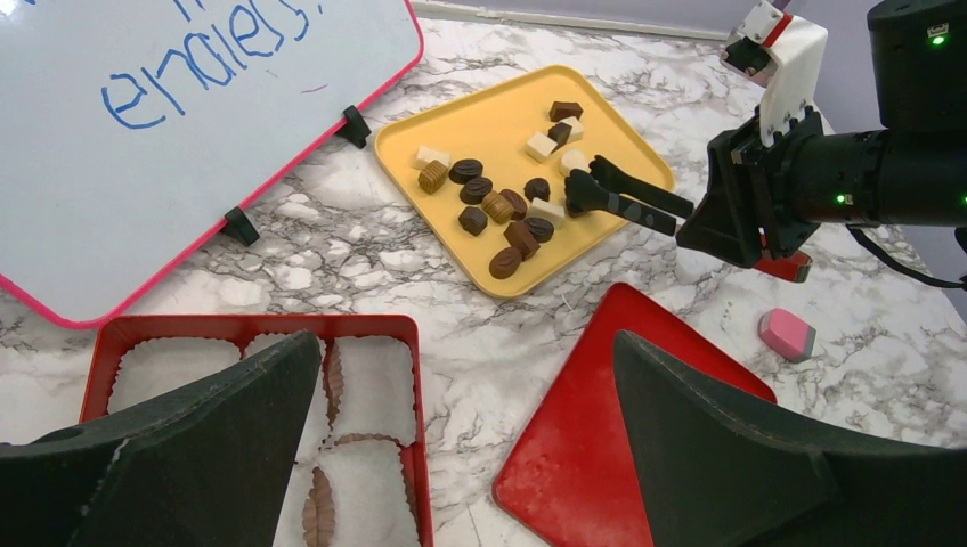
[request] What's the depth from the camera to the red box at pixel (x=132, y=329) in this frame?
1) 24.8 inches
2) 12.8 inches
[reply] 2
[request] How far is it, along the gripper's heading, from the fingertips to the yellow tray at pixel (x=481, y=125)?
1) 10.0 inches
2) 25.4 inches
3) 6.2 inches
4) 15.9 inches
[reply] 4
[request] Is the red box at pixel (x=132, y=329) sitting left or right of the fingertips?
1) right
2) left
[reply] 2
